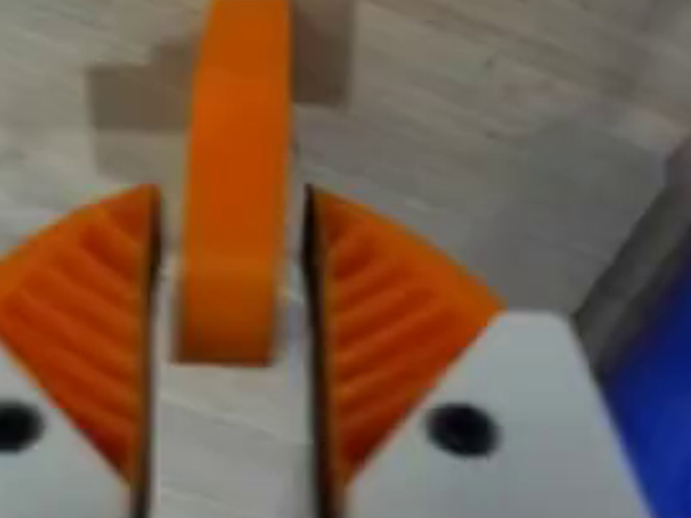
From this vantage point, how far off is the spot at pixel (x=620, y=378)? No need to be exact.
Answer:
about 29 centimeters
